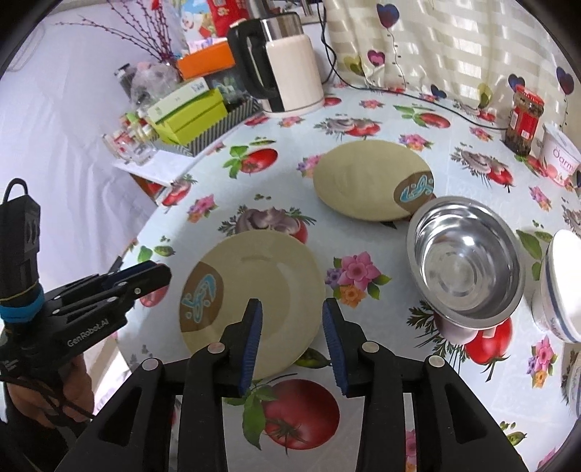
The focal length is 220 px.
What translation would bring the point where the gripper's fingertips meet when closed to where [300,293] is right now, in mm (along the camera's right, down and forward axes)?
(8, 5, 67)

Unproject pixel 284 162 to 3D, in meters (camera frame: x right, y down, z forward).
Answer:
(-0.008, -0.131, 0.326)

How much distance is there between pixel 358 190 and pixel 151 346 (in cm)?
31.5

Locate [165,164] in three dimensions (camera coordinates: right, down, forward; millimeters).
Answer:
(-311, -207, 470)

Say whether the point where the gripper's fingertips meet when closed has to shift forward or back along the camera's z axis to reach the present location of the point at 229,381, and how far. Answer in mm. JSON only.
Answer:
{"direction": "back", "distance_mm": 69}

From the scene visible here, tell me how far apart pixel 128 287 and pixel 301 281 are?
14.5cm

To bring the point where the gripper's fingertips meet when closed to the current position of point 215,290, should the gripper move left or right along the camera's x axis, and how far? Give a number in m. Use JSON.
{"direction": "left", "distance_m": 0.077}

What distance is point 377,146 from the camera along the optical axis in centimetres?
27.2

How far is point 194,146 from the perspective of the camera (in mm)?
420

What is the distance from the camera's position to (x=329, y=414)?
143mm

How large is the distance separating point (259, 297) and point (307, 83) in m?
0.414

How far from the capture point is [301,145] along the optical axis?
34.2 cm

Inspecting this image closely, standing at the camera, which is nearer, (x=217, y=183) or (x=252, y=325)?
(x=252, y=325)

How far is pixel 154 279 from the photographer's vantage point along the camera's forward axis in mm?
153

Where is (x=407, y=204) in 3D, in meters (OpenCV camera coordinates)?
(0.124, -0.046, 0.211)

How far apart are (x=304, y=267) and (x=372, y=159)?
7.03 inches

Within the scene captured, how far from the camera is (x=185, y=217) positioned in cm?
32.2

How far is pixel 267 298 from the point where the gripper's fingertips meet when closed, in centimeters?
7.9

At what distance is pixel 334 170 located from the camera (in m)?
0.270

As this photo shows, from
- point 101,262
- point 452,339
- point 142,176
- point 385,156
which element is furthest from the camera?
point 101,262

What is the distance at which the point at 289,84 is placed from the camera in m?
0.355

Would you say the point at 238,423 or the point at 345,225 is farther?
the point at 345,225

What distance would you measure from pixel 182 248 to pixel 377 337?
0.868 feet

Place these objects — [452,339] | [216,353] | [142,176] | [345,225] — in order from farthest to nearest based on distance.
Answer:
[142,176] → [345,225] → [452,339] → [216,353]

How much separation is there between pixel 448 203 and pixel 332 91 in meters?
0.469

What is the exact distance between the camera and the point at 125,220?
0.902 metres

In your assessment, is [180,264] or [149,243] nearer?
[180,264]
